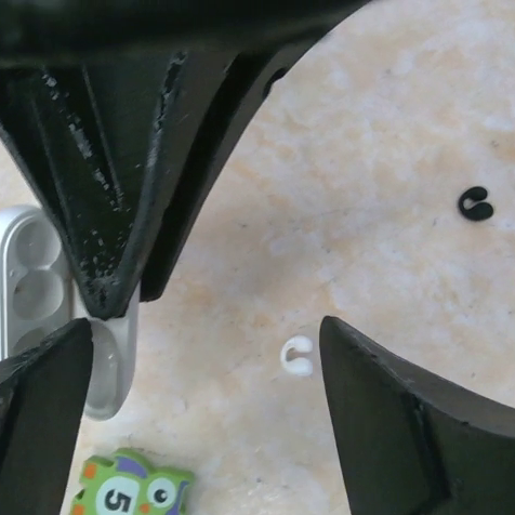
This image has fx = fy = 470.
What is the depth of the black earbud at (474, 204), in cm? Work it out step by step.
Real span ≈ 2.6 cm
Endpoints: (469, 188), (480, 221)
Span in the image = √((480 − 469)² + (221 − 188)²) = 35 px
Distance = focal length × real span ÷ span in the image = 470 × 2.6 ÷ 35 = 34.9 cm
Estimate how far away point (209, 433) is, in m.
0.32
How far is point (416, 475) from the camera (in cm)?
7.9
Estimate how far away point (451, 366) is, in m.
0.33
